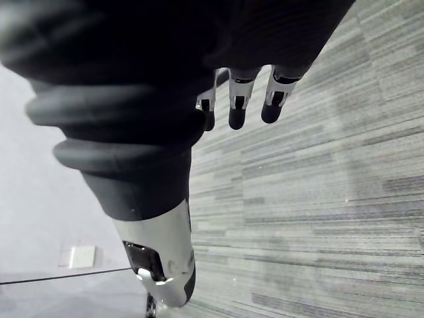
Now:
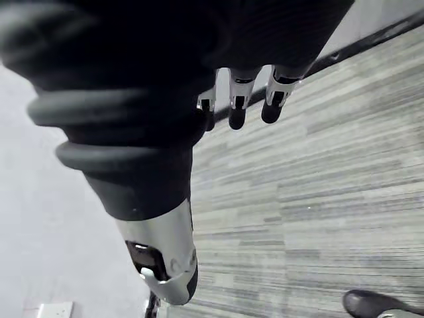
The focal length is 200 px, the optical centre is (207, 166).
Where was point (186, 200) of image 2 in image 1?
on the gripper
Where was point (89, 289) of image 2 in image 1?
[106, 236]
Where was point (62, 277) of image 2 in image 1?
[85, 228]
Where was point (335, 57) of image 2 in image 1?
hidden
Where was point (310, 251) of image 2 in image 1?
[259, 199]
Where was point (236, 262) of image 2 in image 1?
[212, 212]
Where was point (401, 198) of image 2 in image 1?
[319, 156]
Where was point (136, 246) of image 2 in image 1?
on the gripper
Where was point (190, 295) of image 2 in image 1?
on the gripper
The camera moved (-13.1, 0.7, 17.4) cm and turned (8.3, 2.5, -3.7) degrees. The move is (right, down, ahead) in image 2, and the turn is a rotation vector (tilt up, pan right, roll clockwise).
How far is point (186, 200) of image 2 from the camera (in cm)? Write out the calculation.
In image 1: it moves with the camera, so can't triangulate
Estimated depth ≈ 7.3 cm
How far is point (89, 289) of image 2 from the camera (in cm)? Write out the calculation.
In image 1: (106, 236)
Lens distortion: small
With the camera's turn undone = (106, 236) rotated by (-8.3, -2.5, 3.7) degrees = (82, 265)
Disparity in y = 265 - 289 = -24 px
Pixels from centre = 265 - 166 = 99 px
Depth = (focal length * move down - pixels from centre * move ahead) / disparity = (200 * 0.7 - 99 * 17.4) / (-24) = (140 - 1722.6) / (-24) = -1582.6 / (-24) = 65.9 cm
